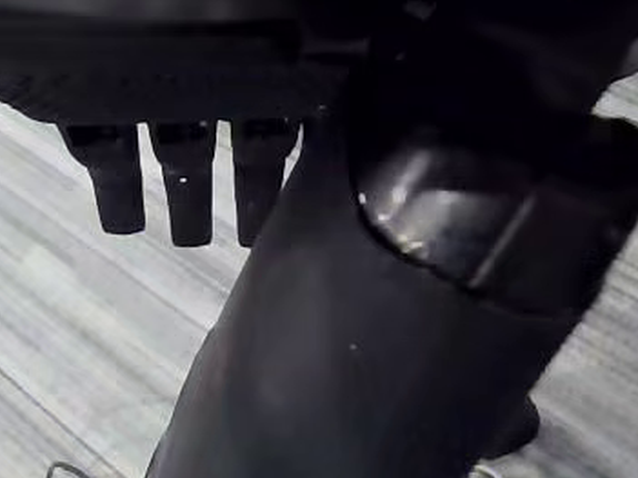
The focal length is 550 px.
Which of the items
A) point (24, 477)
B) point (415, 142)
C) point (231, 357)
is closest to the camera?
point (415, 142)

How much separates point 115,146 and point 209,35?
7.1 cm

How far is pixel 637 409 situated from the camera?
604 mm

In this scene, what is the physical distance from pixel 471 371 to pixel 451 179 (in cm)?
2.2

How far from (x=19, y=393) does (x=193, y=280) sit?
278 mm

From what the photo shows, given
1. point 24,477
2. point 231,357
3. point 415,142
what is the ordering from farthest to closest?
point 24,477 > point 231,357 > point 415,142

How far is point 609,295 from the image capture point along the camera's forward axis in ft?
2.045

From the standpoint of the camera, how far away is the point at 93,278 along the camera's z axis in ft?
2.308

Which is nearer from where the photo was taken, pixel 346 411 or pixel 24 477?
pixel 346 411

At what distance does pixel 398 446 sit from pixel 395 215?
3.1 centimetres

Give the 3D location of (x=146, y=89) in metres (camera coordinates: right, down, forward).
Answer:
(-0.026, -0.022, 0.079)

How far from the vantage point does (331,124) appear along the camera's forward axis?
0.203 feet

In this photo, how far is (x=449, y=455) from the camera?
7.5cm

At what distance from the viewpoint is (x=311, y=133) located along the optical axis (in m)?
0.067

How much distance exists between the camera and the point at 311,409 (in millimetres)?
70

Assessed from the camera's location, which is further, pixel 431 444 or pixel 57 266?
pixel 57 266

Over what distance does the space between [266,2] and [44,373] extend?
75.3cm

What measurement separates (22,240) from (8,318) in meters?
0.108

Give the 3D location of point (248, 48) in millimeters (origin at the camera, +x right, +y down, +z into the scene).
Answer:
(-8, -22, 62)

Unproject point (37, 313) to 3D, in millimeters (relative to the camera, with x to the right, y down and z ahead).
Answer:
(-378, 100, 703)

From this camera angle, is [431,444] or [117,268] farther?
[117,268]

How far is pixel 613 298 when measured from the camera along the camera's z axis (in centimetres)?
62.2

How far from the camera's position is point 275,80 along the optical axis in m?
0.071
